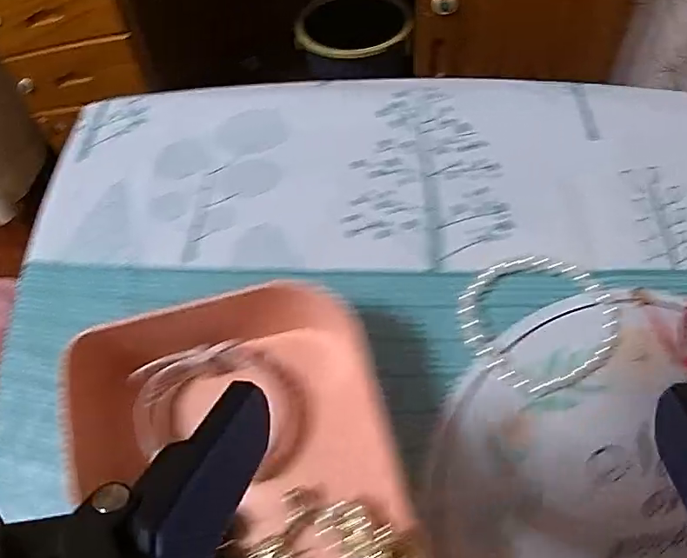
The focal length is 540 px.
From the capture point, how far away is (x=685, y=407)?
90mm

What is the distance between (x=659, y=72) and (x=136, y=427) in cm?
80.0

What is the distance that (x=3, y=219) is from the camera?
3.481 ft

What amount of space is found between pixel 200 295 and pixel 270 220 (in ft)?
0.177

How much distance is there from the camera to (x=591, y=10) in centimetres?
69.9

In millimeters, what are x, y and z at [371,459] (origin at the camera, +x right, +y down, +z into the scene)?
(10, 76, 217)

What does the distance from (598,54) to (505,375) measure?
0.774 m

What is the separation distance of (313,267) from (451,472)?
118 mm

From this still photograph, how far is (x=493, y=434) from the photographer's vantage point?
0.716 feet

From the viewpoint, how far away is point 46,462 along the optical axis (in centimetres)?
23.1

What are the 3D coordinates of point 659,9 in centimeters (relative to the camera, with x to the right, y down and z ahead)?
(44.6, -39.7, 60.9)

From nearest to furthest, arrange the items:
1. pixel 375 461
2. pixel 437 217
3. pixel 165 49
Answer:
pixel 375 461, pixel 437 217, pixel 165 49

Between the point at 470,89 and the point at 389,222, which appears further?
the point at 470,89

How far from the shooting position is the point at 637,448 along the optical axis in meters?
0.205

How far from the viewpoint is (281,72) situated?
126.5cm

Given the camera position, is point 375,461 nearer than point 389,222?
Yes

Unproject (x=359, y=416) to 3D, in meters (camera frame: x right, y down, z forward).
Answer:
(0.006, 0.059, 0.226)

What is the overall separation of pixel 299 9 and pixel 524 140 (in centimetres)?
101.4

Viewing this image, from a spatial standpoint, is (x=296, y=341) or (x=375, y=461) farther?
(x=296, y=341)

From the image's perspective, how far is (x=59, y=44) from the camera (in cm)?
83.0

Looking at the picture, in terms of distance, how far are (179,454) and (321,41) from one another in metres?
1.083

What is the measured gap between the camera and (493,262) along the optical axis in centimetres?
25.5

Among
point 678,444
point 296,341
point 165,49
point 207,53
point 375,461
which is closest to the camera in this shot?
point 678,444
